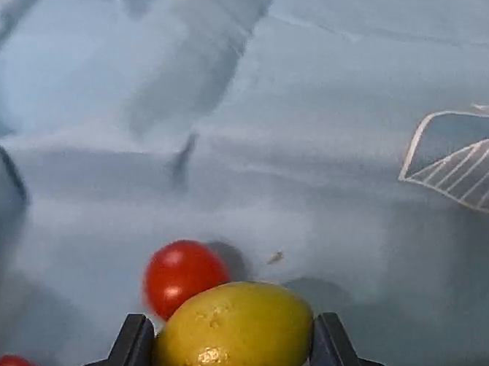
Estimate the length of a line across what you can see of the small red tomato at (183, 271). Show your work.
Physical size ≈ 2.9 cm
Endpoints: (144, 296), (213, 252)
Size in the image = √((213 - 144)² + (296 - 252)²) = 82 px
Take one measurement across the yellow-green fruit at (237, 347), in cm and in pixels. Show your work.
Physical size ≈ 3.9 cm
Endpoints: (154, 347), (308, 347)
Size in the image = 308 - 154 = 154 px
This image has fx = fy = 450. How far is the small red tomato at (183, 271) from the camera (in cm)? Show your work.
Depth = focal length × physical size / size in the image = 450 × 2.9 / 82 = 15.9 cm
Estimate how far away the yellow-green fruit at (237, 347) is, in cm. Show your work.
Depth = focal length × physical size / size in the image = 450 × 3.9 / 154 = 11.4 cm
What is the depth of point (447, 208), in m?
0.15
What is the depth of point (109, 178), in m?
0.19
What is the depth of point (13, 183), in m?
0.20
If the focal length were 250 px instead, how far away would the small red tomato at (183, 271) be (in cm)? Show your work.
Depth = focal length × physical size / size in the image = 250 × 2.9 / 82 = 8.8 cm
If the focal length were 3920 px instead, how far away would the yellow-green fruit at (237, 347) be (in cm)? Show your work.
Depth = focal length × physical size / size in the image = 3920 × 3.9 / 154 = 99.3 cm
